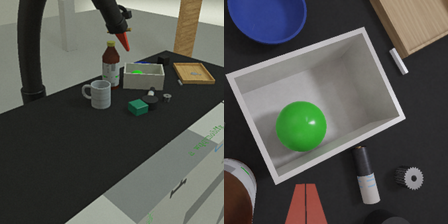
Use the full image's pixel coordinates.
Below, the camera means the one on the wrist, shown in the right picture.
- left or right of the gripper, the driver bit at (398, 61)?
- right
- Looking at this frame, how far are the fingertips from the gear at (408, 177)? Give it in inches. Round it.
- about 8 inches
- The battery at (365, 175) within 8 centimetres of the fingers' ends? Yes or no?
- no
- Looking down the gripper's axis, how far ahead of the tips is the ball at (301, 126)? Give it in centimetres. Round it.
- about 10 centimetres
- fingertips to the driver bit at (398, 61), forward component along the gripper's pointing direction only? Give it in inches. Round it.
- about 9 inches
